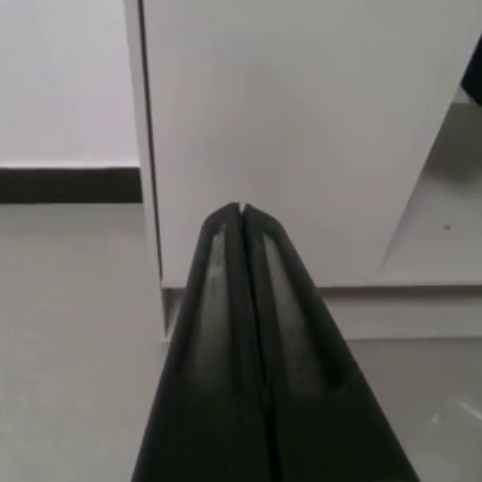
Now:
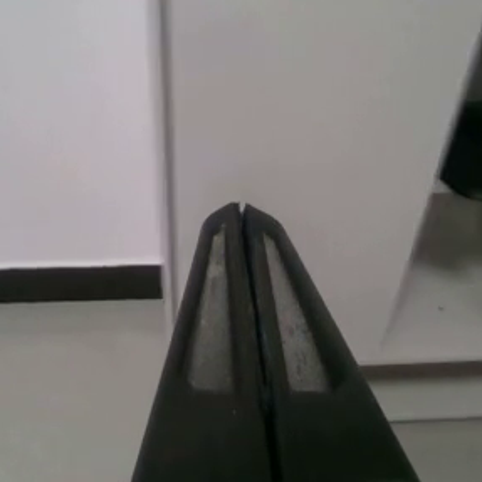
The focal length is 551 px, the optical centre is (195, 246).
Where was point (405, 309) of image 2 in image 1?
[409, 227]
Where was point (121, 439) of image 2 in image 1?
[106, 348]
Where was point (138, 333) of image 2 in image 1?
[127, 239]
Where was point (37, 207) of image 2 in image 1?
[14, 103]
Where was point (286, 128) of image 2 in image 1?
[279, 24]
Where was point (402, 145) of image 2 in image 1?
[419, 47]
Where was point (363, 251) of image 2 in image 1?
[365, 168]
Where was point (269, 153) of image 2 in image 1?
[259, 54]
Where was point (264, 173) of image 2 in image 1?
[253, 78]
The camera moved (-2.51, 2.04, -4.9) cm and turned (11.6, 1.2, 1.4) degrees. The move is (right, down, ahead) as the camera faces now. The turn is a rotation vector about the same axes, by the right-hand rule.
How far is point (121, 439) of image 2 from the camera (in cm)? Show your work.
Match in image 1: (106, 348)
Lens distortion: small
With the camera's turn undone = (106, 348) rotated by (-11.6, -1.2, -1.4) degrees = (92, 473)
Disparity in y = 473 - 439 = 34 px
Pixels from centre = 473 - 246 = 227 px
Depth = (focal length × move down - pixels from centre × move ahead) / disparity = (551 × 2.04 - 227 × (-4.9)) / 34 = (1124.04 - (-1112.3)) / 34 = 2236.34 / 34 = 65.8 cm
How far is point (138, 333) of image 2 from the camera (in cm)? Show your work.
Match in image 1: (127, 239)
Lens distortion: small
With the camera's turn undone = (127, 239) rotated by (-11.6, -1.2, -1.4) degrees = (115, 354)
Disparity in x = 115 - 138 = -23 px
Pixels from centre = 115 - 195 = -80 px
Depth = (focal length × move right - pixels from centre × move ahead) / disparity = (551 × (-2.51) - (-80) × (-4.9)) / (-23) = (-1383.01 - 392) / (-23) = -1775.01 / (-23) = 77.2 cm
